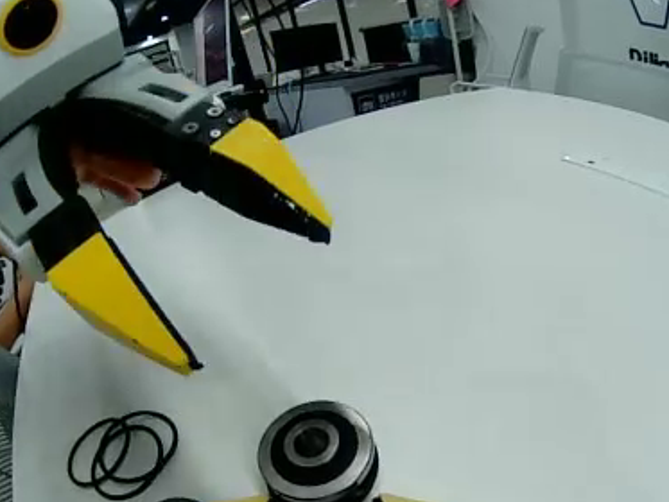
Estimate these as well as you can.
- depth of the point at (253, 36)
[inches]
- about 181.2 in
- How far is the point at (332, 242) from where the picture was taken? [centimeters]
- about 28.5 cm
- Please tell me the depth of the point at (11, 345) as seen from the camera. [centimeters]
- about 58.2 cm
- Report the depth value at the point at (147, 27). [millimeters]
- about 4332 mm
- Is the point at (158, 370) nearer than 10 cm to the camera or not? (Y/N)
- N
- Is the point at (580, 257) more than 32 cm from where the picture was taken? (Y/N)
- N
